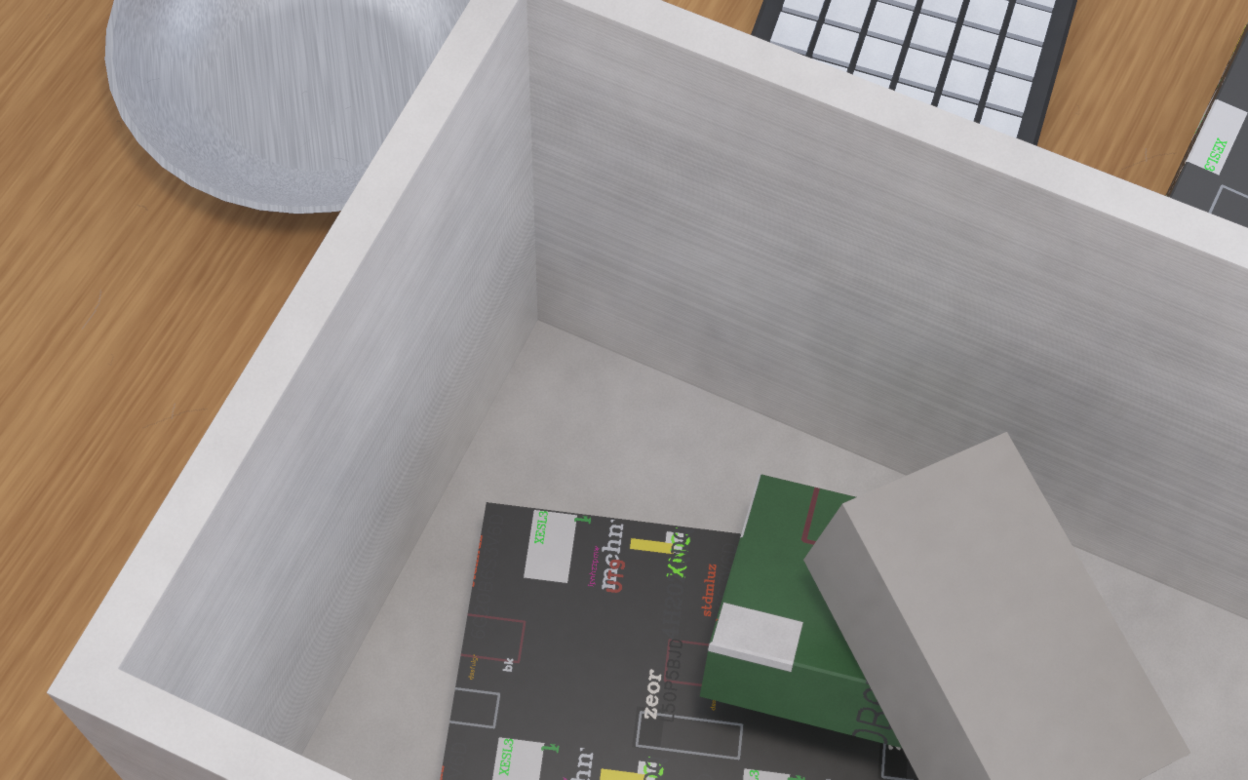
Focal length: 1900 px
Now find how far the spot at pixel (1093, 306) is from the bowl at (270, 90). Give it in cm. Roughly 38.5 centimetres.
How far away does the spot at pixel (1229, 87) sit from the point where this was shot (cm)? Roughly 76.5 centimetres.
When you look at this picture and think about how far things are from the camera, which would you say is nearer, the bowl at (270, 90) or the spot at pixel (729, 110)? The spot at pixel (729, 110).
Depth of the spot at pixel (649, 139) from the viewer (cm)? Roughly 61.5 centimetres.
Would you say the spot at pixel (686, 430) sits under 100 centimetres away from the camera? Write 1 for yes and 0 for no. 1
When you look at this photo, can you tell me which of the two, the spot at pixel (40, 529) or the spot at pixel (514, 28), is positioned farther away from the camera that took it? The spot at pixel (40, 529).
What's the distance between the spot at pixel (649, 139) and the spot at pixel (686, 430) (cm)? Roughly 16.5 centimetres.
